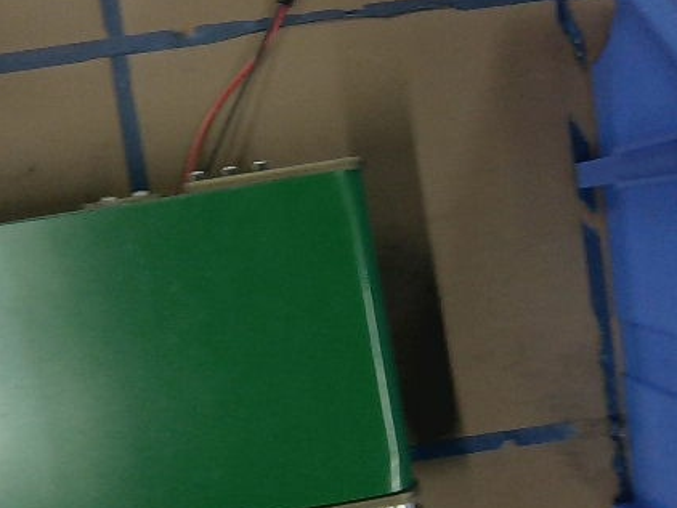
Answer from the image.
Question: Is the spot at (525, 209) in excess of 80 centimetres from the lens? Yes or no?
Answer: No

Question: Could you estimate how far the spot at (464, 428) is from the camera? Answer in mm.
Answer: 413 millimetres

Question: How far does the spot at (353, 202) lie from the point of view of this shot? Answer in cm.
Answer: 33.7 centimetres

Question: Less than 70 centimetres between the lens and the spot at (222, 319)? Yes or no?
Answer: Yes

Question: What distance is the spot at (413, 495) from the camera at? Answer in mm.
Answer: 340 millimetres

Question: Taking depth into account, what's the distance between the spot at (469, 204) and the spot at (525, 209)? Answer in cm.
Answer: 3.1 centimetres

